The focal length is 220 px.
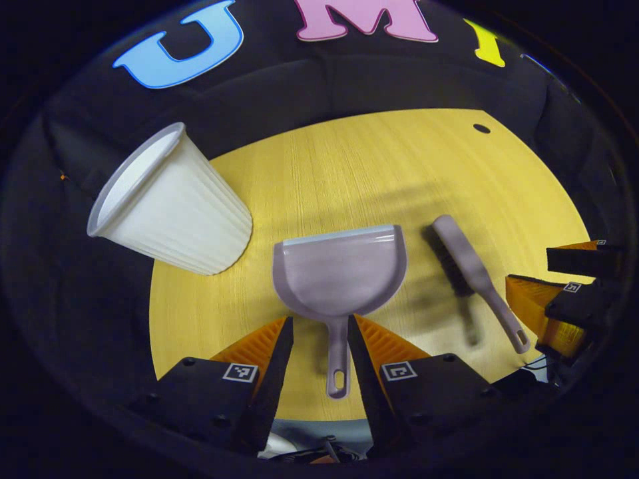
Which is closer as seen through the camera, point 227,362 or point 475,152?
point 227,362

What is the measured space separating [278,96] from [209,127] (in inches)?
6.46

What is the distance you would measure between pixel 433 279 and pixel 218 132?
493 millimetres

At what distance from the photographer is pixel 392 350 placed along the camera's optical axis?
0.09 meters

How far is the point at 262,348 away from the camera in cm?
9.8

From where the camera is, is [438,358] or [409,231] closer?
[438,358]

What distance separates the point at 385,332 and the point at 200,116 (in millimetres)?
491

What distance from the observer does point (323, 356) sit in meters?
0.21

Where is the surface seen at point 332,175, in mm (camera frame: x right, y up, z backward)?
(21, 117, -330)

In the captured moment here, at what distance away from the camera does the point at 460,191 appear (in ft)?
0.87

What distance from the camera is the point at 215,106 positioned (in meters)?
0.30

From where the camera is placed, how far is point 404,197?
0.925ft

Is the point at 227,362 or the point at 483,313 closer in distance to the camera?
the point at 227,362

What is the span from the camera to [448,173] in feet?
0.94

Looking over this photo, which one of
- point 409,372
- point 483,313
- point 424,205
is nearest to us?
point 409,372

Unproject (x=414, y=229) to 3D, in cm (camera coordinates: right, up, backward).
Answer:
(12.3, 1.5, -25.6)

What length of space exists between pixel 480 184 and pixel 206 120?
0.53m

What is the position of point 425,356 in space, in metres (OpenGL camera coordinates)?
(0.054, -0.066, -0.082)

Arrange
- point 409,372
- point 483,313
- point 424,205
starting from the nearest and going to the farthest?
1. point 409,372
2. point 483,313
3. point 424,205

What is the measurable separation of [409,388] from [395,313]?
0.17 m

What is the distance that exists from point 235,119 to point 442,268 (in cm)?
46.6

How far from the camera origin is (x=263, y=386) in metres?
0.07

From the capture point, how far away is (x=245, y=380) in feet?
0.20
